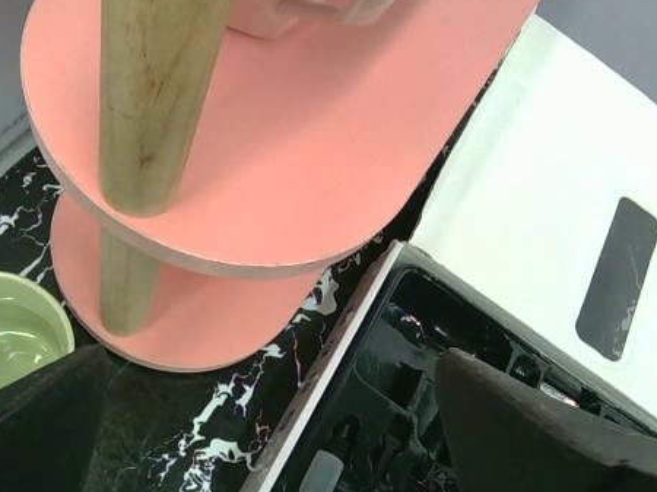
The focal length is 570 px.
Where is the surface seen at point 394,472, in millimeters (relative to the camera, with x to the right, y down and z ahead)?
(41, 141, 351)

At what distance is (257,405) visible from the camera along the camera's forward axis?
388 mm

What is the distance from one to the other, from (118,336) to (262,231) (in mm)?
172

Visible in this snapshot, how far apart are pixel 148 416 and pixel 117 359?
4.3 cm

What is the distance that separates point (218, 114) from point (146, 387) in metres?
0.210

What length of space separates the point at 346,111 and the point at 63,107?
4.72 inches

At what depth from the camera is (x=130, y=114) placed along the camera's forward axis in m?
0.153

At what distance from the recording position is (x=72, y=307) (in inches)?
13.41

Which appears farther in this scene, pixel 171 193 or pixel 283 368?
pixel 283 368

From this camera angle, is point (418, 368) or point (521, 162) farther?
point (521, 162)

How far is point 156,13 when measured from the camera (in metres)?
0.123

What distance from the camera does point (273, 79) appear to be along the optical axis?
0.254 meters

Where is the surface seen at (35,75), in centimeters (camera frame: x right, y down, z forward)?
(-11.2, -6.6, 21.3)

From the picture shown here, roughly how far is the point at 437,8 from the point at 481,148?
17.9 centimetres

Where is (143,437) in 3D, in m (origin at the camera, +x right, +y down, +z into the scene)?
(-0.119, 0.124, 0.351)

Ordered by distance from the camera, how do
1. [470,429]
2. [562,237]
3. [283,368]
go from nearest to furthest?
[470,429] < [283,368] < [562,237]

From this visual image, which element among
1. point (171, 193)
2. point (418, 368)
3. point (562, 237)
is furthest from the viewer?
point (562, 237)

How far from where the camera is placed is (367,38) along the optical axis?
0.286 m

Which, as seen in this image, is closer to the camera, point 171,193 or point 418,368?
point 171,193

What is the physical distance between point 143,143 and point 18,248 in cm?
25.9

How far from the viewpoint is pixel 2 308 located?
12.08 inches

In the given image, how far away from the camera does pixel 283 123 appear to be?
9.71 inches

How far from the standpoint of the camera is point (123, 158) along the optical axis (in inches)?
6.79
